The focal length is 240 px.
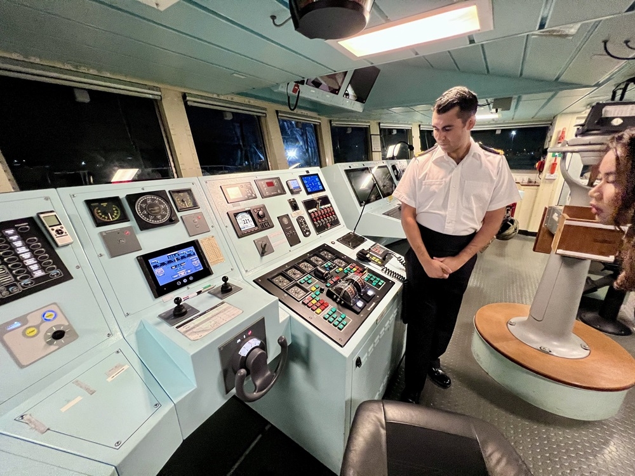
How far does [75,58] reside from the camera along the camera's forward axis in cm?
134

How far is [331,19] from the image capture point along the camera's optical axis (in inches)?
30.7

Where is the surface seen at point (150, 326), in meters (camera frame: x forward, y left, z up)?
(0.82, 0.56, -0.30)

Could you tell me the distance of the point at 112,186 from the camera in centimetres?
100

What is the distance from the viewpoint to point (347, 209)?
7.74 feet

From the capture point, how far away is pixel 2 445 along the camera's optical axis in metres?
0.54

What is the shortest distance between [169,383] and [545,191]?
655 cm

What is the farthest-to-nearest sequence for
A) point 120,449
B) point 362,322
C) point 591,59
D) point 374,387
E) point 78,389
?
point 591,59 → point 374,387 → point 362,322 → point 78,389 → point 120,449

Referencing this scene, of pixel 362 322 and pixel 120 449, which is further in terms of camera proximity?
pixel 362 322

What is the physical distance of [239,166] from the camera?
9.08 ft

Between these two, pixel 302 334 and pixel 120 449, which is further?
pixel 302 334

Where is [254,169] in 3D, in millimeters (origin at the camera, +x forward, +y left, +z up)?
(2926, 755, 824)

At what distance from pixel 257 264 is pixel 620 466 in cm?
215

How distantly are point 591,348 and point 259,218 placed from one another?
2387mm

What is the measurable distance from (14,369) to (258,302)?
2.14ft

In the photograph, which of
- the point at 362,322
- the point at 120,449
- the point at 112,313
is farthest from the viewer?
the point at 362,322

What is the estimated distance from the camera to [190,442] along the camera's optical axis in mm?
1443

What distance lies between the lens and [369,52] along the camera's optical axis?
144 centimetres

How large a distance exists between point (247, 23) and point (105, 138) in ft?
5.14

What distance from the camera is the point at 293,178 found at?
1747 mm

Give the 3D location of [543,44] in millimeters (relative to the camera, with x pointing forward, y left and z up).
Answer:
(1564, -1443, 1236)

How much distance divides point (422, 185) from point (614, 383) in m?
1.62
